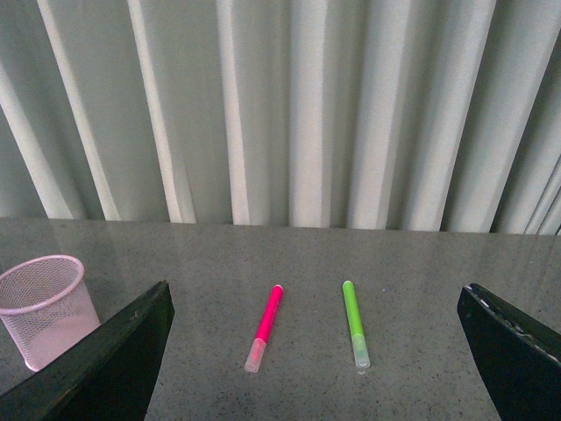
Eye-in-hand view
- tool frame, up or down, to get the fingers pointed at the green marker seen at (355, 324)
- In the tool frame, the vertical direction toward the green marker seen at (355, 324) is down.
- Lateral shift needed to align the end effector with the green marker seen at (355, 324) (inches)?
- 3.2 in right to line up with the green marker seen at (355, 324).
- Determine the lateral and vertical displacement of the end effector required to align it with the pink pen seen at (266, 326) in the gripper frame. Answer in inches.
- The in-plane displacement from the gripper axis to the pink pen seen at (266, 326) amounts to 1.1 in left and 10.3 in down.
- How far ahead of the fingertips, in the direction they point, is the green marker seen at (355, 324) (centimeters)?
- Estimated 22.6 cm.
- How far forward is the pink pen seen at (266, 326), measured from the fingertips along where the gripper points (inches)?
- 8.8 in or so.
